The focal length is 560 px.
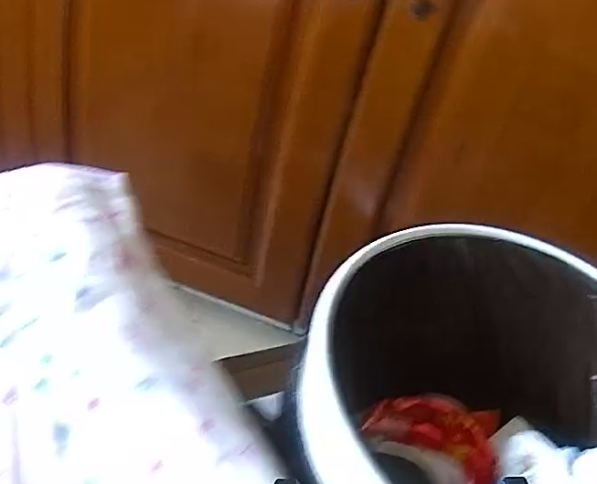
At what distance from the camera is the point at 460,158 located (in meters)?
0.523

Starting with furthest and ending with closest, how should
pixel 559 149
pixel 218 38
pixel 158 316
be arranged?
pixel 218 38 → pixel 559 149 → pixel 158 316

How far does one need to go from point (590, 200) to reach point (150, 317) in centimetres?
41.9

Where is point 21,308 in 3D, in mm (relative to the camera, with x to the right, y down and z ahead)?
(-110, 21, 207)

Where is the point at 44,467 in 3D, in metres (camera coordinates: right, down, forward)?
(-0.083, 0.066, 0.158)

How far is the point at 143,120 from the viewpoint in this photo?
67.2cm

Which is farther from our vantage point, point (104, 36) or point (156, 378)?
point (104, 36)

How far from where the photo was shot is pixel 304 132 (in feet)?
1.921

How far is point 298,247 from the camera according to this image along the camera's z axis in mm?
682

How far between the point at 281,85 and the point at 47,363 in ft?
1.426

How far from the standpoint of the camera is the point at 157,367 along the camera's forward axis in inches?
8.08

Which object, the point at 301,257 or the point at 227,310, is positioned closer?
the point at 301,257

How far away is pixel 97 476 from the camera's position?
158 millimetres

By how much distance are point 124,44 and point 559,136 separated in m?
0.478

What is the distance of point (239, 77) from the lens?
1.913 ft

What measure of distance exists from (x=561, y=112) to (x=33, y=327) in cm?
43.4

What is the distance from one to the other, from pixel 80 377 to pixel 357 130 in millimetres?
420

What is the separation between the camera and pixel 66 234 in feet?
0.812

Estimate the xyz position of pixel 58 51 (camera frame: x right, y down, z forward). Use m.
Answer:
(-0.314, -0.255, 0.669)

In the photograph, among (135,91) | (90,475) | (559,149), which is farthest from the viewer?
(135,91)

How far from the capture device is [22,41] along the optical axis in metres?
0.686

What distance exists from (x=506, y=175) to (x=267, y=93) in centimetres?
25.2
